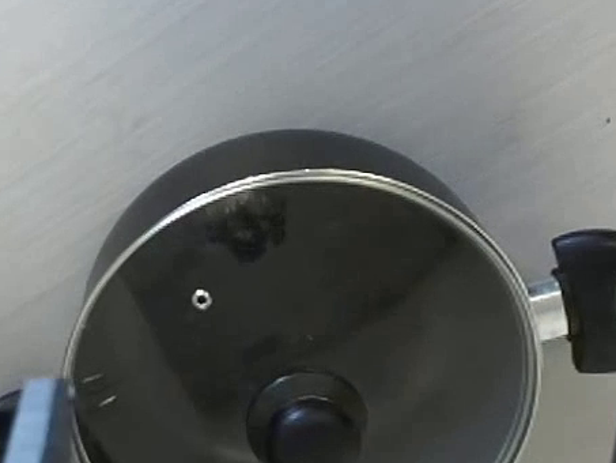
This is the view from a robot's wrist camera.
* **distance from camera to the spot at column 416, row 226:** 505 millimeters
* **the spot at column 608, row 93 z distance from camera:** 601 millimeters
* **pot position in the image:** column 287, row 149
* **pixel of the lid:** column 411, row 302
